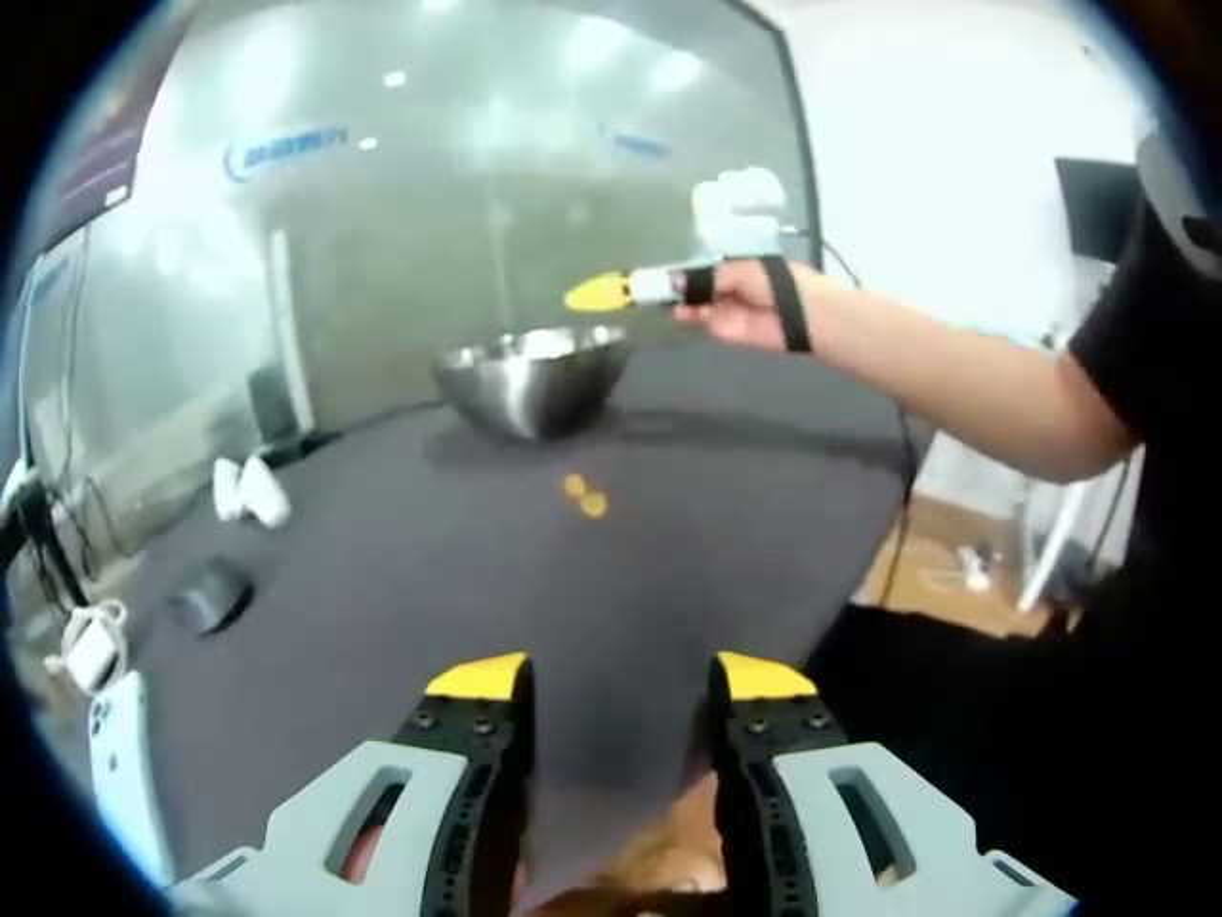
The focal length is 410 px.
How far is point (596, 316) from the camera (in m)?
0.88
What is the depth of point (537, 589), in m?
0.20
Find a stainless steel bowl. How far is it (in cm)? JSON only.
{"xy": [541, 383], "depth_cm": 31.4}
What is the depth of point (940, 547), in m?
1.15
